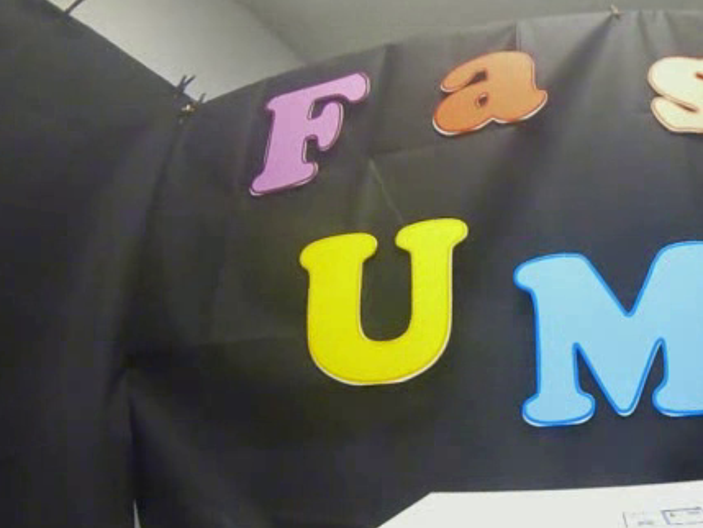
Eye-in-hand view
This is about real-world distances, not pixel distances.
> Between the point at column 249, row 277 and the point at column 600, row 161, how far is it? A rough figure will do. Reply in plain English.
704 mm
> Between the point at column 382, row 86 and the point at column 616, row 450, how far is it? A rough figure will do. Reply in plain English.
980 mm
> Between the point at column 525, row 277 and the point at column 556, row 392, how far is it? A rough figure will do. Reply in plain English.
217 mm
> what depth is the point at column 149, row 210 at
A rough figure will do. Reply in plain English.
The depth is 1252 mm.
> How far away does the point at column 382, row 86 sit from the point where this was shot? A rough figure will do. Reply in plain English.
Looks like 1166 mm.
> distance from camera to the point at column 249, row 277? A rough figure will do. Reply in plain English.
Somewhere near 1099 mm.
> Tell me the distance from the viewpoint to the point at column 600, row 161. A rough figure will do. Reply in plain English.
Estimated at 842 mm.
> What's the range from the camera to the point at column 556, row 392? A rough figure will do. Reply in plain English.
That's 741 mm.
